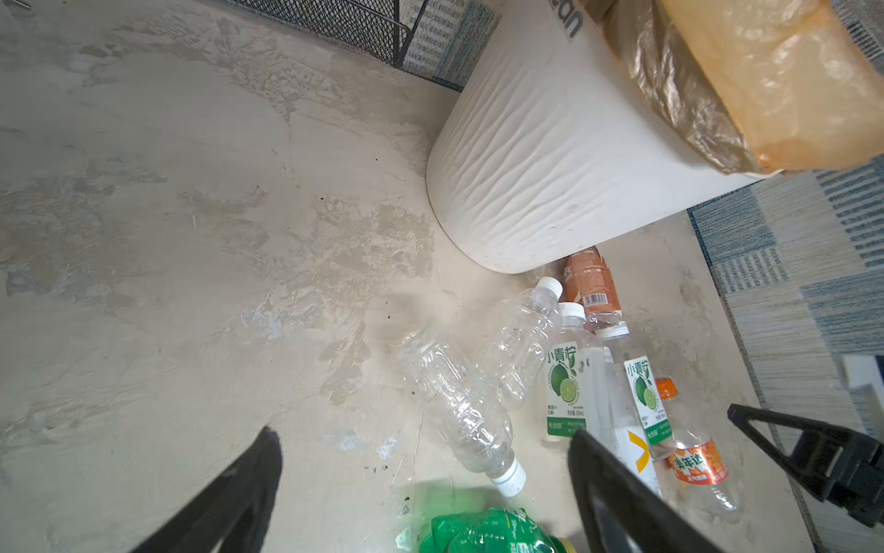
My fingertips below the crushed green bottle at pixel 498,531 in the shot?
No.
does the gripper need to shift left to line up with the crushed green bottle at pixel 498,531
No
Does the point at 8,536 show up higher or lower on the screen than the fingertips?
The point at 8,536 is lower in the photo.
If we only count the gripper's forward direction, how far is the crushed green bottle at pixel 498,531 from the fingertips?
Something like 0.083 m.
